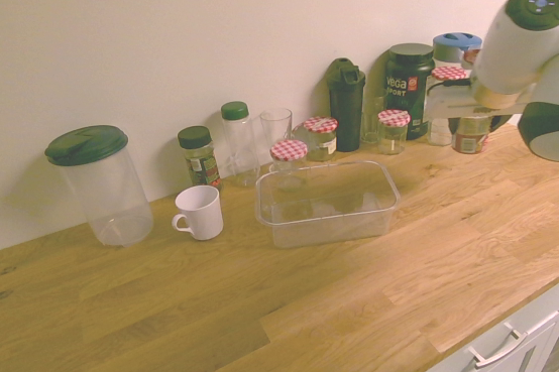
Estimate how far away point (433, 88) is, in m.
0.645
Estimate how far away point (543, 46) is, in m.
0.478
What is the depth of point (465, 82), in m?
0.625
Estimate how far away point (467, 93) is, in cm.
63.8
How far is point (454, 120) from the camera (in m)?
0.740
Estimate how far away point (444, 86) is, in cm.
63.9
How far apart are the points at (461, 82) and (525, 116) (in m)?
0.148
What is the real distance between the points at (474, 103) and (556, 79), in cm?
17.9
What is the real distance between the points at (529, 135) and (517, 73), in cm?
8.9
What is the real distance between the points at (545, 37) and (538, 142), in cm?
12.3
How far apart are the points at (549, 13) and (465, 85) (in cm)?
17.6
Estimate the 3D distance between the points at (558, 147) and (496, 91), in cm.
13.9
